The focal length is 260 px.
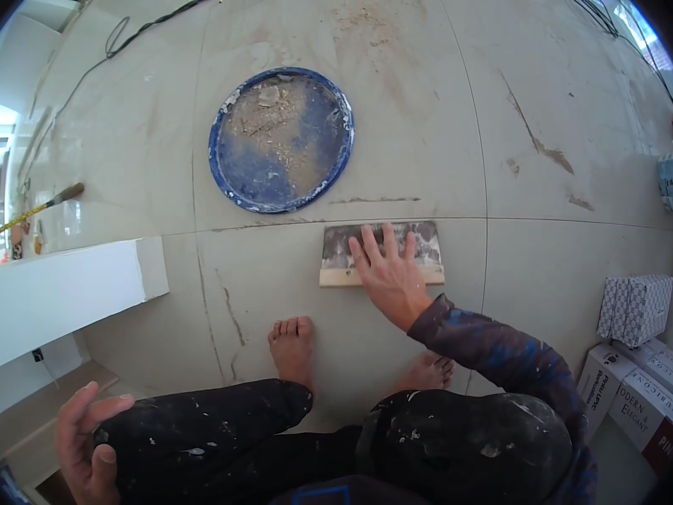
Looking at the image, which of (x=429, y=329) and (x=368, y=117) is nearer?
(x=429, y=329)

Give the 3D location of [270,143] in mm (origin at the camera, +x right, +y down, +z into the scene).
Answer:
(-125, -210, 456)

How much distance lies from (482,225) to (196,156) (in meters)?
0.61

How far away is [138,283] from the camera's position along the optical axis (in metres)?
0.47

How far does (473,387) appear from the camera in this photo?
0.46 meters

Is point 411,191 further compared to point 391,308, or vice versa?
point 411,191

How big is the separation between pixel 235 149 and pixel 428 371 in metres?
0.59

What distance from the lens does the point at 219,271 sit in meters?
0.53

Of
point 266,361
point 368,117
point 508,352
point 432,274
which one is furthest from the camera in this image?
point 266,361

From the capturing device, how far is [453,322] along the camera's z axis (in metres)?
0.31

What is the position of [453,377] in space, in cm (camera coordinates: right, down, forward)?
(24.5, 25.5, 45.2)

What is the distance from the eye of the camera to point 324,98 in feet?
1.40

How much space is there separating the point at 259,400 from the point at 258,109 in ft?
1.74

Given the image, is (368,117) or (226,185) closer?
(368,117)

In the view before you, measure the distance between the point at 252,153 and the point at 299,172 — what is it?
0.11 metres

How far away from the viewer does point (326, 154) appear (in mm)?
441

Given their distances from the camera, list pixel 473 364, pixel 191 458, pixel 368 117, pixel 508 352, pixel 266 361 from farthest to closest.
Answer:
pixel 266 361, pixel 368 117, pixel 473 364, pixel 508 352, pixel 191 458

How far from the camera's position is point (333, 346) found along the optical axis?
1.642 feet

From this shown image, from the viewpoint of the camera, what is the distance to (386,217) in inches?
17.58

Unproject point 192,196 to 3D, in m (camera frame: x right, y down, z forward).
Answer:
(-0.327, -0.130, 0.518)

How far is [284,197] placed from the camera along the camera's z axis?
0.47 m

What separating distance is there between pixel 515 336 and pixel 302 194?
1.365ft

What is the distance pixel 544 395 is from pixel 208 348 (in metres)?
0.70
